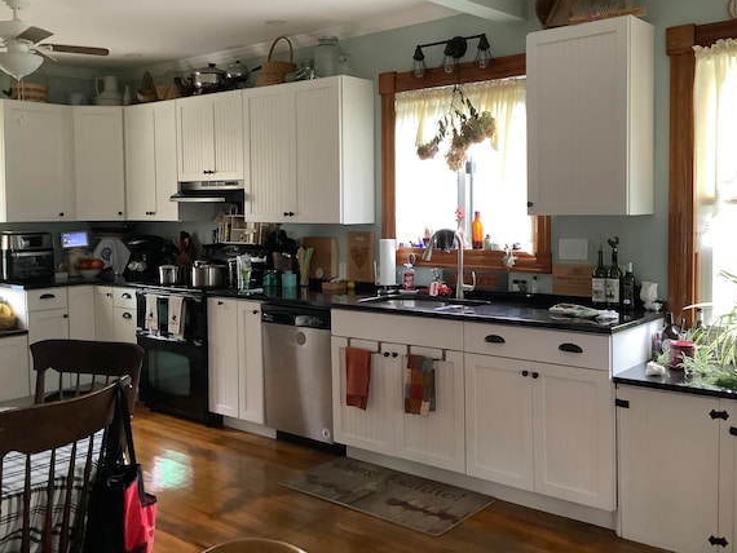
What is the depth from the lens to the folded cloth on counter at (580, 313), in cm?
361.3
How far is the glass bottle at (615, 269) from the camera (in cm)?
388.3
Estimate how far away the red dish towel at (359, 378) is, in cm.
419.1
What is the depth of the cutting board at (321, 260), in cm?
527.3
